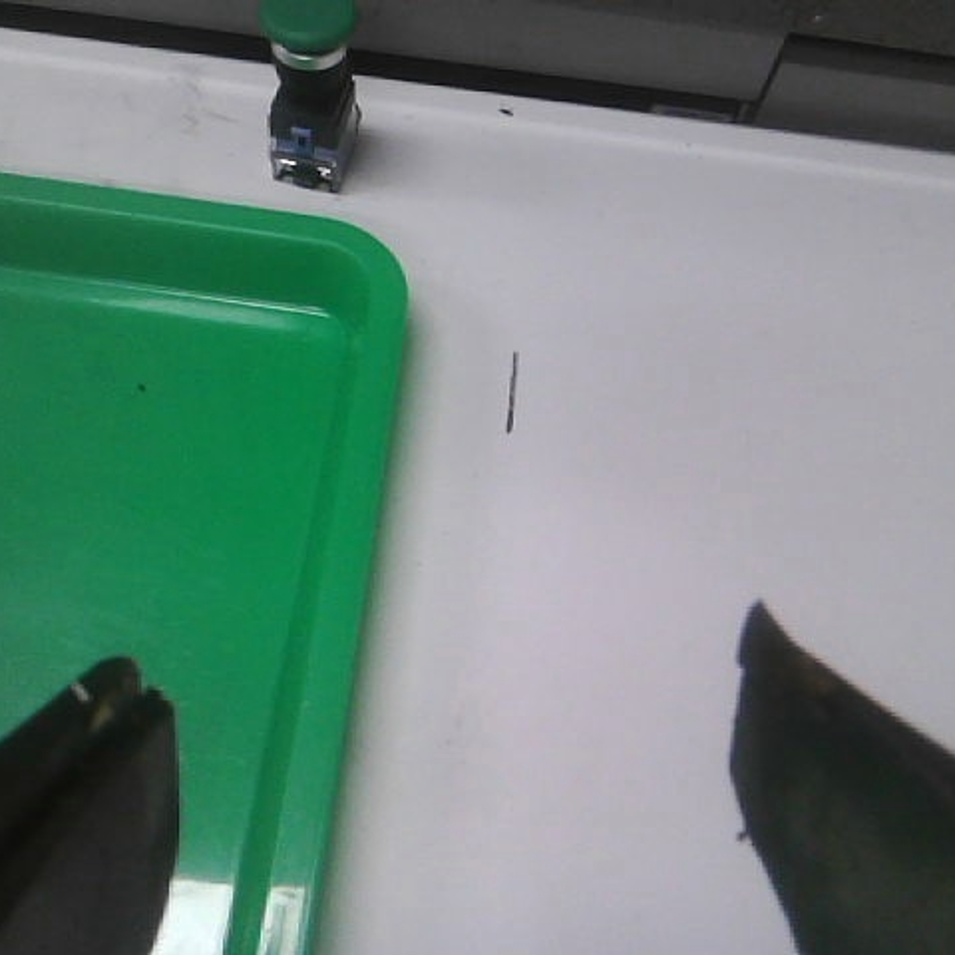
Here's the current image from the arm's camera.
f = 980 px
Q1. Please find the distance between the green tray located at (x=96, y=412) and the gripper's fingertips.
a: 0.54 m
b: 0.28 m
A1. b

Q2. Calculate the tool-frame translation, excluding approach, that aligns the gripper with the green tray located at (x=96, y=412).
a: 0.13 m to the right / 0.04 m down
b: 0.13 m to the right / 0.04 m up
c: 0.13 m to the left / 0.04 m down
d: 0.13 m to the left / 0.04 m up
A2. c

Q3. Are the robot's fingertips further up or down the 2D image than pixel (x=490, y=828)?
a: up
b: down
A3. a

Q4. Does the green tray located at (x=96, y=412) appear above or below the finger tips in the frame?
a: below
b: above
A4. b

